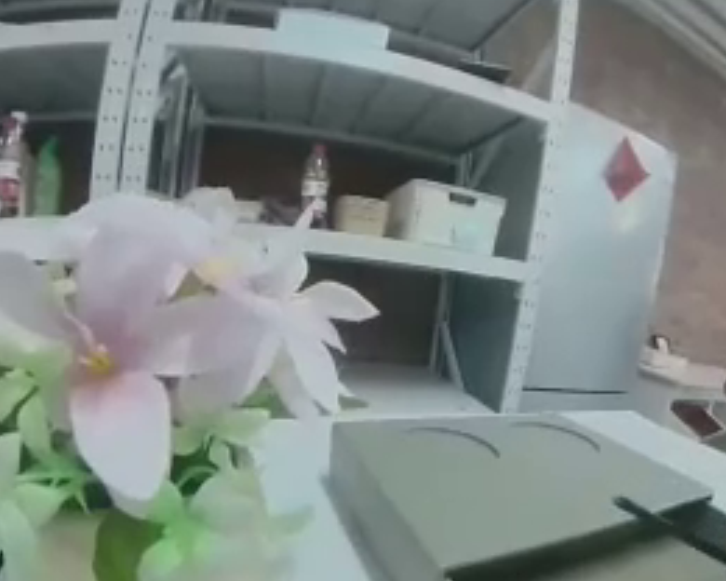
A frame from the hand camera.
Input: Calculate the distance from the spot at 375,579 to the spot at 339,171.
1. 63.5 centimeters
2. 151.3 centimeters
3. 98.0 centimeters
Output: 2
Input: What distance separates the spot at 353,208 from the camera?
1. 101.4 centimeters
2. 64.5 centimeters
3. 159.4 centimeters
Output: 1
Input: Estimate how far from the lens the spot at 216,196 is.
1. 77.3 centimeters
2. 17.8 centimeters
3. 37.1 centimeters
Output: 2
Input: Would you say the spot at 375,579 is behind the spot at 646,308, depth-wise, from the camera's view?
1. Yes
2. No
Output: 2
Input: how far behind the spot at 213,554, depth-wise, is the spot at 339,171?
1. 149.6 centimeters
2. 247.1 centimeters
Output: 1
